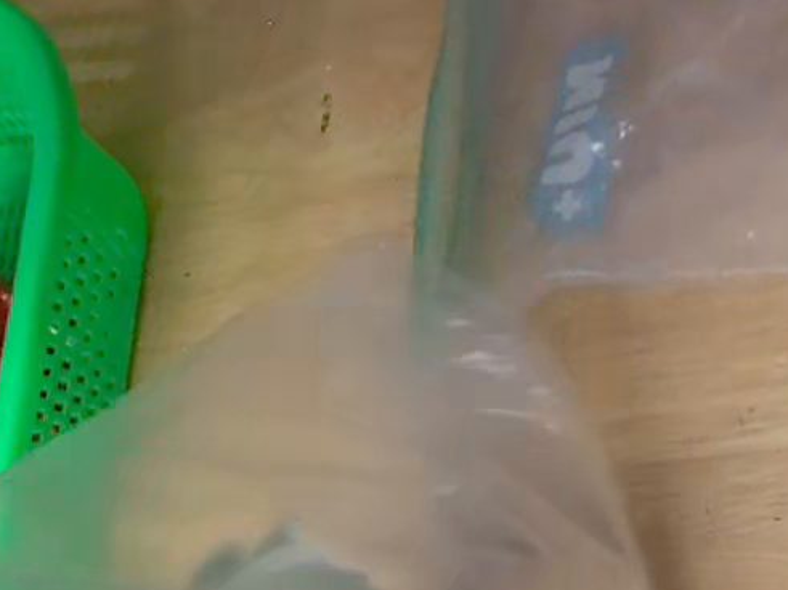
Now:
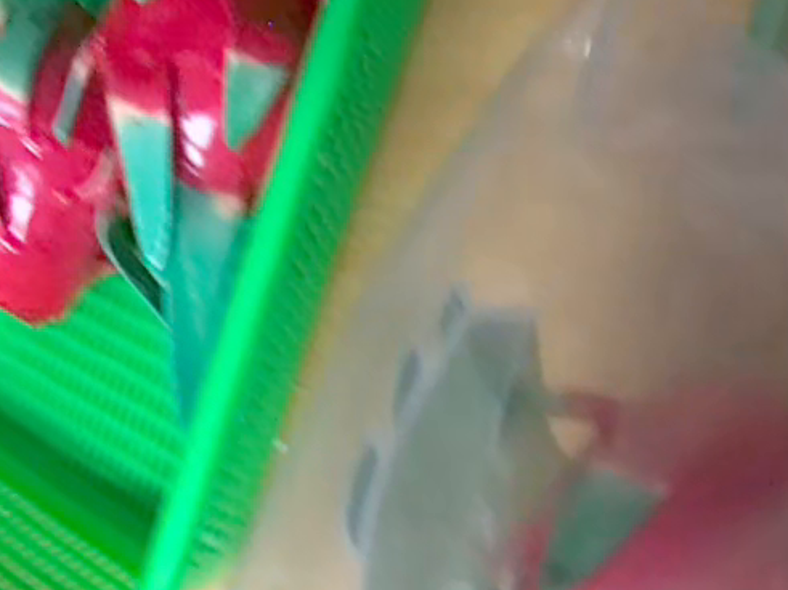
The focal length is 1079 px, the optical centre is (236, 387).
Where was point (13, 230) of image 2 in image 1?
out of view
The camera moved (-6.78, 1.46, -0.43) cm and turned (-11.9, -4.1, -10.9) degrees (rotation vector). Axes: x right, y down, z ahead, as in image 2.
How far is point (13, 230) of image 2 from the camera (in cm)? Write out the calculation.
Match in image 1: out of view, so can't triangulate
Depth by eye ≈ 45.2 cm
